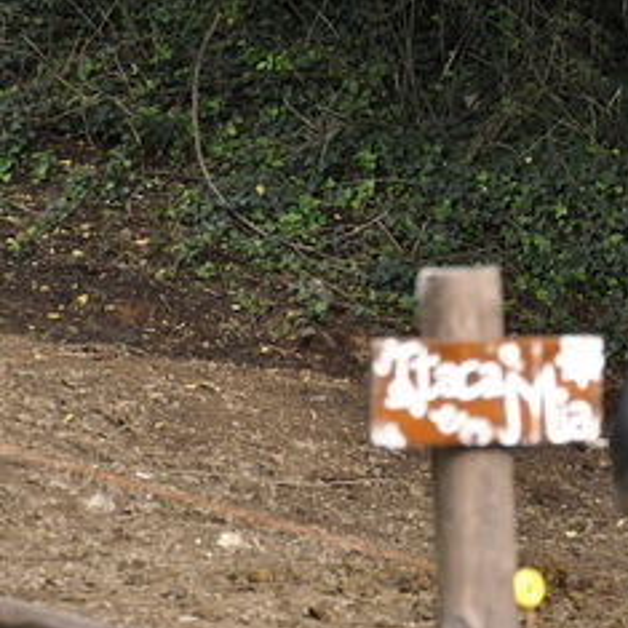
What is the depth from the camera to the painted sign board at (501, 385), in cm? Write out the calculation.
Edges: (369, 395), (603, 389)
Actual size parallel to the image plane ≈ 31.9 cm
Size in the image = √((603 − 369)² + (395 − 389)²) = 234 px
Focal length ≈ 3150 px
Depth = focal length × actual size / size in the image = 3150 × 31.9 / 234 = 429.4 cm
